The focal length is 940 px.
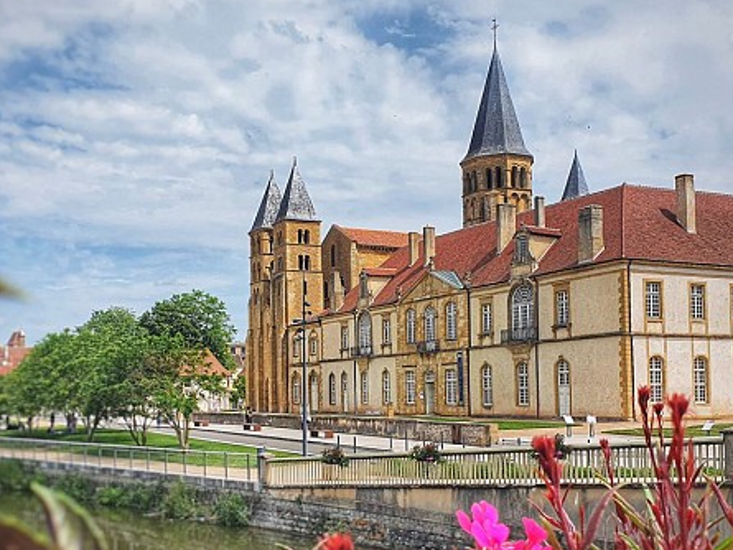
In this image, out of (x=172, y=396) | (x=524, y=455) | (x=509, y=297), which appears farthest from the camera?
(x=509, y=297)

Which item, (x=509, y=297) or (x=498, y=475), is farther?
(x=509, y=297)

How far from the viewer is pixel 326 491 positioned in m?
21.5

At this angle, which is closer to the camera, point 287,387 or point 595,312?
point 595,312

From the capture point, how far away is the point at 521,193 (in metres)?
66.7

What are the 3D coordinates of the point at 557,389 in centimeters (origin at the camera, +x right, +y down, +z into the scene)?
(772, 464, 3802)

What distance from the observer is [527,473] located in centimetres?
1781

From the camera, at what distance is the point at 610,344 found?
35.2 metres

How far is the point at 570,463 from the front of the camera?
16522 mm

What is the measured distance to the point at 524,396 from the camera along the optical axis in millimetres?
39906

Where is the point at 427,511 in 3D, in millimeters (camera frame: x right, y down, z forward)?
(1267, 4904, 19301)

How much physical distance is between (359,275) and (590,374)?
71.6 feet

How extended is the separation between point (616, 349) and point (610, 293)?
2140 mm

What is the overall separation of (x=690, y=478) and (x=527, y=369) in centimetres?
3772

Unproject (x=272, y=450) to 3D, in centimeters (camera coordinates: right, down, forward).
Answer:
(-316, 591, 3129)

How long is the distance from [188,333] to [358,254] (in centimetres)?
1230

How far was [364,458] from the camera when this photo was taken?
70.1ft

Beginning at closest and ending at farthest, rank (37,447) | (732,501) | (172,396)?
(37,447) → (732,501) → (172,396)

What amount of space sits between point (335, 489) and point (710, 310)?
20.8 m

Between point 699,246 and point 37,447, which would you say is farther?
point 699,246

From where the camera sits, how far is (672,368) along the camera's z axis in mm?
35646

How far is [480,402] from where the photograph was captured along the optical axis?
4283 cm

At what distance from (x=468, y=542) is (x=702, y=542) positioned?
15.2 metres
